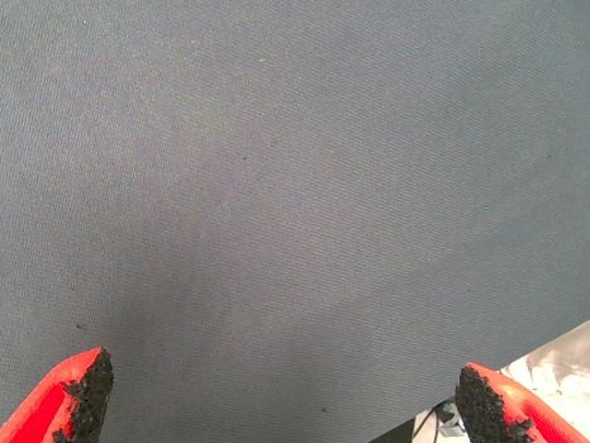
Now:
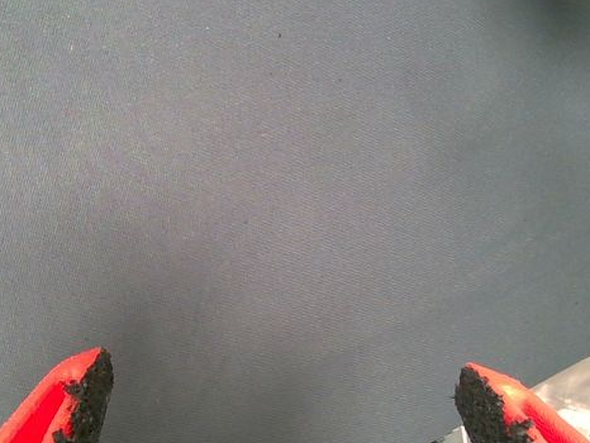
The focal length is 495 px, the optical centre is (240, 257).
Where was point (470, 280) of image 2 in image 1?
[490, 222]
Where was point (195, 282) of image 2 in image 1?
[191, 225]
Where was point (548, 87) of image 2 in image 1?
[576, 8]
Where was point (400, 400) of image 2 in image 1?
[417, 353]
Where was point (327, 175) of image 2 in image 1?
[333, 105]
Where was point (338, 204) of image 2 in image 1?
[346, 138]
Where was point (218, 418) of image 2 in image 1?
[220, 373]
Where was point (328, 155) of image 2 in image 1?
[334, 82]
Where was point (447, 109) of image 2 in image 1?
[465, 32]
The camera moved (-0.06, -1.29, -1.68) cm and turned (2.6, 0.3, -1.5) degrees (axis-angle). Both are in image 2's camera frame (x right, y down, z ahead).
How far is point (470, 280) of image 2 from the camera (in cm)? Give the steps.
Same point in image 1: (490, 222)
Lens distortion: small
Corrected for the turn = (490, 222) rotated by (-2.6, -0.3, 1.5) degrees = (487, 251)
Parallax in y = 251 - 280 = -29 px
Pixels from centre = 251 - 257 = -6 px
Depth = (focal length * move down - pixels from centre * move ahead) / parallax = (495 * (-1.29) - (-6) * (-1.68)) / (-29) = (-638.55 - 10.08) / (-29) = -648.63 / (-29) = 22.4 cm
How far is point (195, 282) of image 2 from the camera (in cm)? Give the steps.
Same point in image 1: (191, 225)
Lens distortion: small
Corrected for the turn = (191, 225) rotated by (-2.6, -0.3, 1.5) degrees = (189, 246)
Parallax in y = 246 - 282 = -36 px
Pixels from centre = 246 - 257 = -11 px
Depth = (focal length * move down - pixels from centre * move ahead) / parallax = (495 * (-1.29) - (-11) * (-1.68)) / (-36) = (-638.55 - 18.48) / (-36) = -657.03 / (-36) = 18.3 cm
